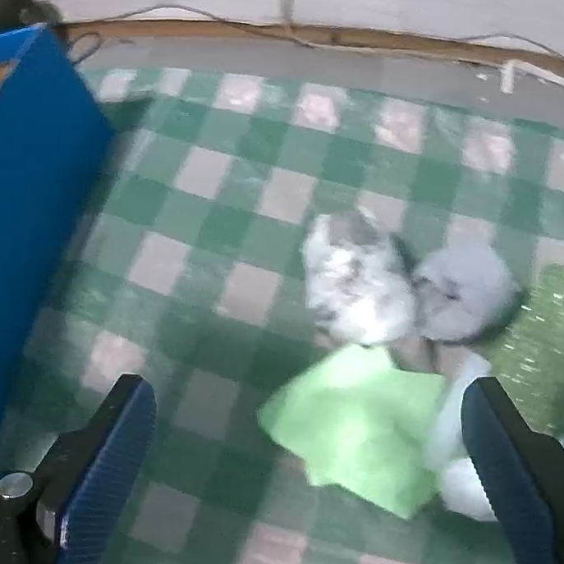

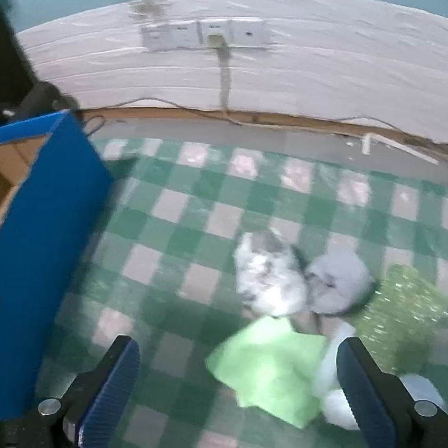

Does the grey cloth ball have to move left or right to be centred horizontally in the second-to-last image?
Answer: left
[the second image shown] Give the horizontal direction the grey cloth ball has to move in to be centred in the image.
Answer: left
